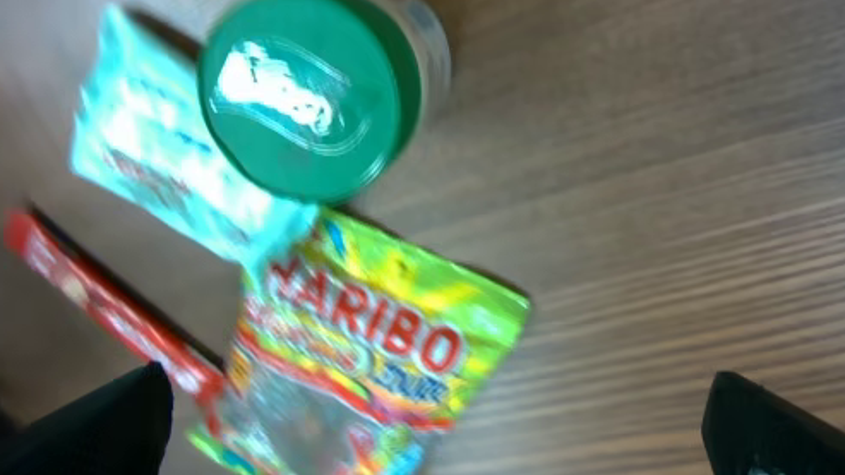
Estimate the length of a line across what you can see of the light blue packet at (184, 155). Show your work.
Physical span ≈ 12.2 cm
Edges: (86, 81), (295, 239)
Apparent span = √((295 − 86)² + (239 − 81)²) = 262 px
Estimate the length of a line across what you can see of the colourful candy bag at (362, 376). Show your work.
Physical span ≈ 12.1 cm
Edges: (238, 322), (455, 417)
Apparent span = √((455 − 238)² + (417 − 322)²) = 237 px
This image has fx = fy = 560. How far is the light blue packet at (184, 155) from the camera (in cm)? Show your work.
Distance = focal length × physical span ÷ apparent span = 560 × 12.2 ÷ 262 = 26.1 cm
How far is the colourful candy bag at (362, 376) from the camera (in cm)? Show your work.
Distance = focal length × physical span ÷ apparent span = 560 × 12.1 ÷ 237 = 28.6 cm
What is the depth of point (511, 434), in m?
0.303
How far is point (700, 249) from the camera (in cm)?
24.4
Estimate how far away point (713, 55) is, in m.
0.216
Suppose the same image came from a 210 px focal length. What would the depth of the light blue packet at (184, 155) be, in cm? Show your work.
Distance = focal length × physical span ÷ apparent span = 210 × 12.2 ÷ 262 = 9.8 cm
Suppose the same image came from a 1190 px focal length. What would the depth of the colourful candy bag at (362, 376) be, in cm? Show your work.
Distance = focal length × physical span ÷ apparent span = 1190 × 12.1 ÷ 237 = 60.8 cm
